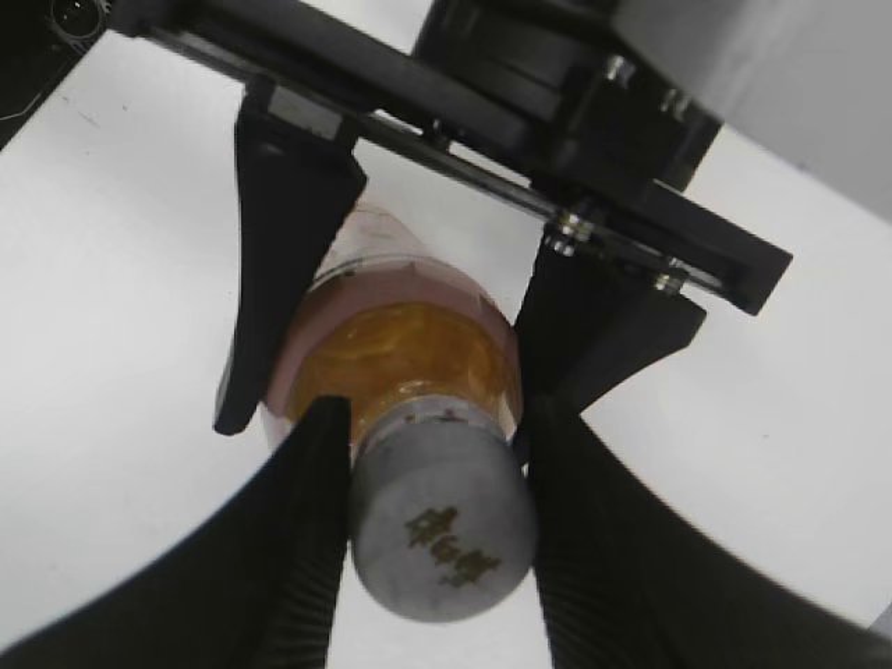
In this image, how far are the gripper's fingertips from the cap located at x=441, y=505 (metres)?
The gap from the gripper tips to the cap located at x=441, y=505 is around 0.019 m.
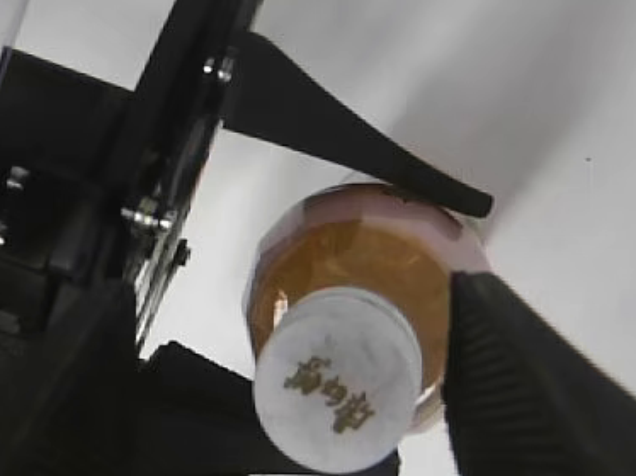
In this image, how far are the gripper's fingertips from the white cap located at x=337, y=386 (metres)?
The gap from the gripper tips to the white cap located at x=337, y=386 is around 0.032 m.
